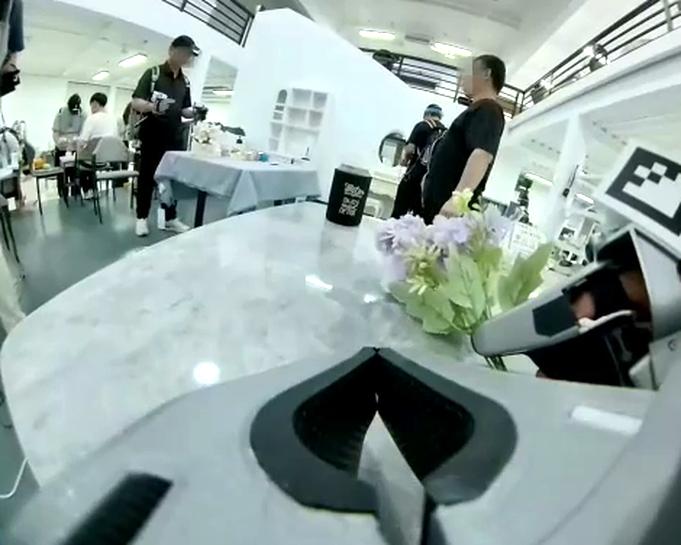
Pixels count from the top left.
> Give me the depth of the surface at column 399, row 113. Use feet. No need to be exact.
9
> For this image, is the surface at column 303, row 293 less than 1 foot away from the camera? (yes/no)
Yes
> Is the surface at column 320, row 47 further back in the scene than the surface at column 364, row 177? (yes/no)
Yes
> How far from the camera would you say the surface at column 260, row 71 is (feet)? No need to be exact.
10
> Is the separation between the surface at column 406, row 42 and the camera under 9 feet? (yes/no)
No
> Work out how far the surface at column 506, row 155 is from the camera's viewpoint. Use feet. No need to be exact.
14
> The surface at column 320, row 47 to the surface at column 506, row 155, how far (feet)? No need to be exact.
17
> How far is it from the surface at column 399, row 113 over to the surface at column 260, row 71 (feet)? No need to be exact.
9
